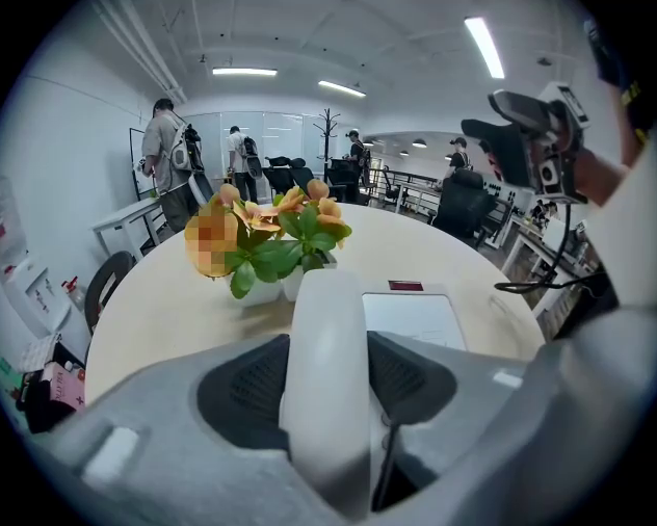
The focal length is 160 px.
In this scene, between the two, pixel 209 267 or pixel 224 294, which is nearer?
pixel 209 267

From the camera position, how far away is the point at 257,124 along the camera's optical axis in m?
2.928

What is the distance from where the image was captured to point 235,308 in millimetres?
204

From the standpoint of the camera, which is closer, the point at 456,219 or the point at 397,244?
the point at 397,244

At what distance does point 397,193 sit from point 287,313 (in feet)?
14.020

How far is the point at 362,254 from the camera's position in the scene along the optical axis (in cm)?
37.6

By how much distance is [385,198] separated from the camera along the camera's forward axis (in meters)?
4.388

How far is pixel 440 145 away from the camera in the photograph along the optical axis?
124.76 inches

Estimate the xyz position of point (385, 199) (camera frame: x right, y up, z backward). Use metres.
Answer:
(1.718, 1.936, -4.404)

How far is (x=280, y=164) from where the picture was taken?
5.768 feet

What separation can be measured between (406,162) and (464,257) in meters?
5.378

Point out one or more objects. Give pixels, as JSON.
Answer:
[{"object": "handset", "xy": [330, 308]}]

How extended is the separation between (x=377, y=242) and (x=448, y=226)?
5.108ft

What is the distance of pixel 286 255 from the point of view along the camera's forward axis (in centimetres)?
15.6

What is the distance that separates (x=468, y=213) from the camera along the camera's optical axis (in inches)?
48.67

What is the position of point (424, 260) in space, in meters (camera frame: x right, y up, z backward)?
(0.248, 0.006, -0.370)

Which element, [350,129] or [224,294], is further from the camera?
[350,129]

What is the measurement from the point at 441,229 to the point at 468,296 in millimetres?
1639
